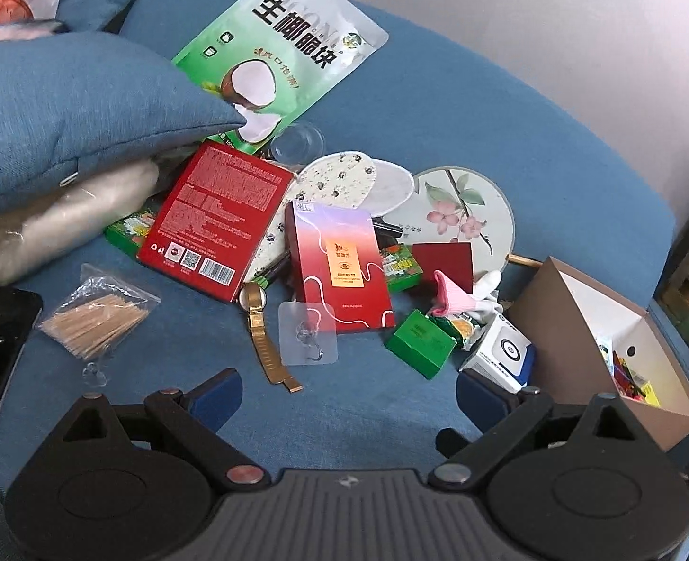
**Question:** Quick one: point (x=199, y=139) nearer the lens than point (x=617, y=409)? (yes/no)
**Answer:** no

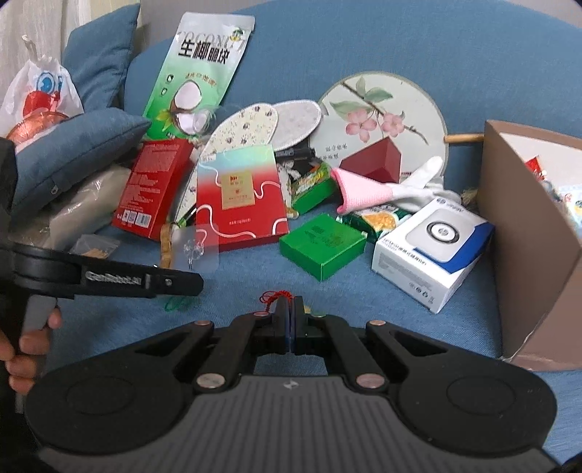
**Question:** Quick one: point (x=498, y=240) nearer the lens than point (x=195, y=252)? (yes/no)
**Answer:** yes

